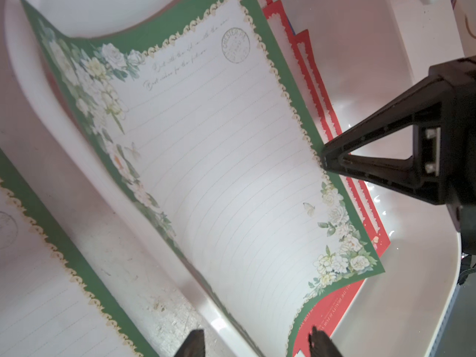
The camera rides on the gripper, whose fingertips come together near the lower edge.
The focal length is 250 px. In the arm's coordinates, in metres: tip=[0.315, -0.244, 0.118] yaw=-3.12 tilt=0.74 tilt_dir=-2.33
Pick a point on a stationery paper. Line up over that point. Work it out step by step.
Stationery paper: pixel (23, 350)
Spot straight below the gripper: (218, 314)
Gap right in the picture: about -0.085 m
Gap up in the picture: about -0.022 m
Picture right, in the arm's axes = (cos(yaw), sin(yaw)) = (cos(-3.12), sin(-3.12)) = (-1.000, -0.022)
Picture up, in the arm's axes = (-sin(yaw), cos(yaw)) = (0.022, -1.000)
Move = gap right * picture right + gap up * picture up = -0.085 * (-1.000, -0.022) + (-0.022) * (0.022, -1.000) = (0.085, 0.024) m
New position = tip + move = (0.315, -0.244) + (0.085, 0.024) = (0.400, -0.220) m
Distance to move = sqrt(0.085^2 + 0.024^2) = 0.088 m
Lined up already (within 0.02 m)? 0.088 >= 0.02, so no
